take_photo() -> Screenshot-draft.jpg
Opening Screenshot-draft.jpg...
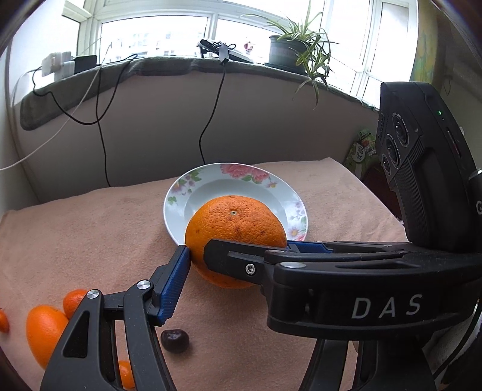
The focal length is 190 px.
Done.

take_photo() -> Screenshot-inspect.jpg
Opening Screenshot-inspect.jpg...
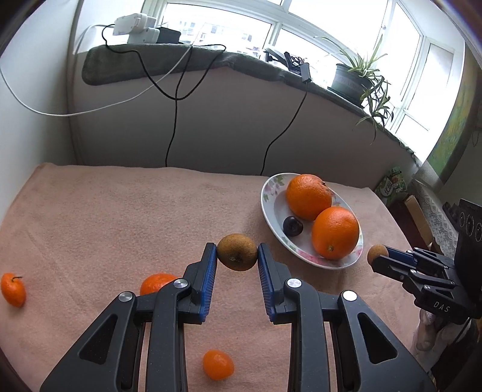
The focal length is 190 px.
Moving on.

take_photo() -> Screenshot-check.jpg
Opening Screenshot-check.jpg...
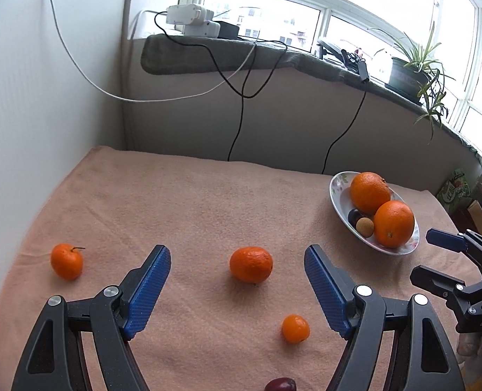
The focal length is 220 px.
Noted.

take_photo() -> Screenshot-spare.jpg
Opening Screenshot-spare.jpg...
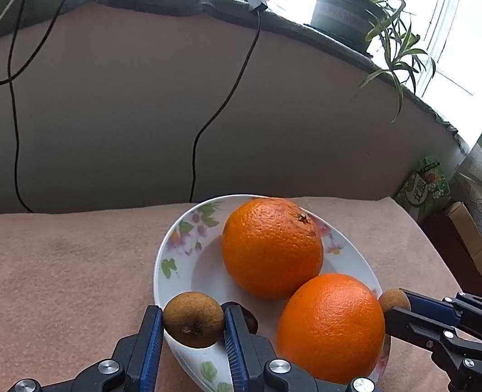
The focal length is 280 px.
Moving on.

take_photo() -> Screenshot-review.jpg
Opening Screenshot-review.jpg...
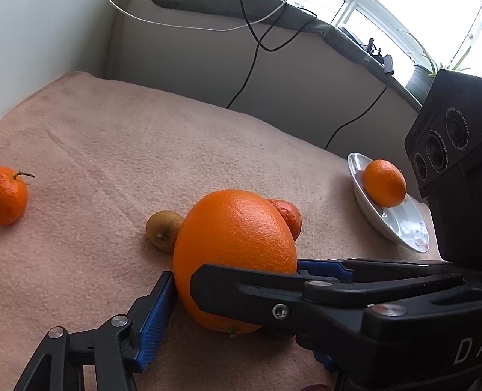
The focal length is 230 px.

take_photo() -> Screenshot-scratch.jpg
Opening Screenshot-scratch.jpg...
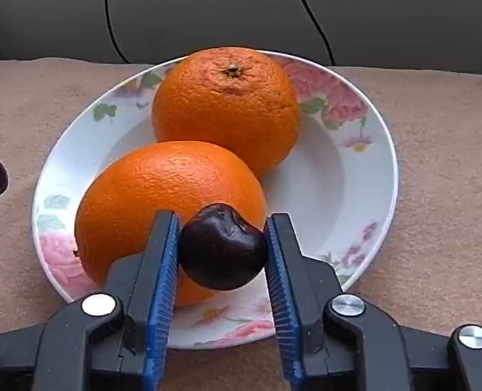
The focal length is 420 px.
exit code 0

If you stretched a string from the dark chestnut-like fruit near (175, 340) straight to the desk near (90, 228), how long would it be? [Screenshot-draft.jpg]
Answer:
0.182 meters
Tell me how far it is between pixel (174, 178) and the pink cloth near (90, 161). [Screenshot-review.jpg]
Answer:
0.071 meters
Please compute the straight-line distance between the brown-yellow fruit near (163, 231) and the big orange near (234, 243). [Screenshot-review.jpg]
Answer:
0.054 meters
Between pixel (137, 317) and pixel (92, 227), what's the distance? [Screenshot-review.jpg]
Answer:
0.079 meters
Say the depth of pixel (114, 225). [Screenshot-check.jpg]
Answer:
0.219 meters
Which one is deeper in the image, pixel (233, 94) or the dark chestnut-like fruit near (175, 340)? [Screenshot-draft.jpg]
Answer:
pixel (233, 94)
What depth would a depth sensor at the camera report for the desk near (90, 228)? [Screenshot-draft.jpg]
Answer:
0.189 meters
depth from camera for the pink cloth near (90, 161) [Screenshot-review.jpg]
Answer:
0.152 meters
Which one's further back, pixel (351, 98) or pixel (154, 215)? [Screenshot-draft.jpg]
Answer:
pixel (351, 98)
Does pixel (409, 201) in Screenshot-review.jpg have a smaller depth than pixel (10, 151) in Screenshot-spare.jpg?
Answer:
no
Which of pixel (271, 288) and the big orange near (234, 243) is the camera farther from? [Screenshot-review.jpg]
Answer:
the big orange near (234, 243)
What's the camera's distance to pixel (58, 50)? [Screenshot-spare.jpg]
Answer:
0.215 meters
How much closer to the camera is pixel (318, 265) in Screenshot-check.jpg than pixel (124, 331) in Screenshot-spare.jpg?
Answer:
0.047 meters
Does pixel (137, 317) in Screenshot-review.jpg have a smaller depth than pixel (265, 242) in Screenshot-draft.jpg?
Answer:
yes
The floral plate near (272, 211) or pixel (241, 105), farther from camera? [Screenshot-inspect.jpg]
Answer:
pixel (241, 105)
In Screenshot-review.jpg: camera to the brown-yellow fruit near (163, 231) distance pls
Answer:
0.126 meters
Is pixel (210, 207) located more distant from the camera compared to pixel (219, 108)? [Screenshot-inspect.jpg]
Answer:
no
